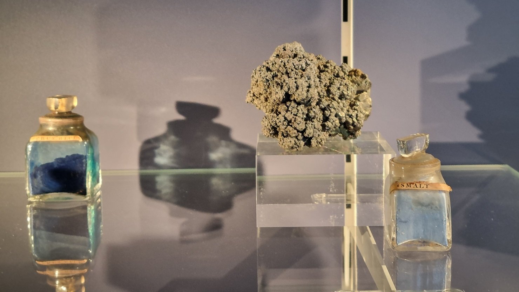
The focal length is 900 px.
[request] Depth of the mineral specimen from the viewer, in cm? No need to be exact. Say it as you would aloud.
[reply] One hundred eighteen centimetres.
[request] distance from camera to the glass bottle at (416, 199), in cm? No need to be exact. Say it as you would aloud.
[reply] One hundred eight centimetres.
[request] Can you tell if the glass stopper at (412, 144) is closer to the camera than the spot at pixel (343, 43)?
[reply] Yes.
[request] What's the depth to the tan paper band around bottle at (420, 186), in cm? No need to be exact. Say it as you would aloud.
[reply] One hundred eight centimetres.
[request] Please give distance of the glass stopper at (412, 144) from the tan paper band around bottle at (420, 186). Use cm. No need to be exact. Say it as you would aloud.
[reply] Five centimetres.
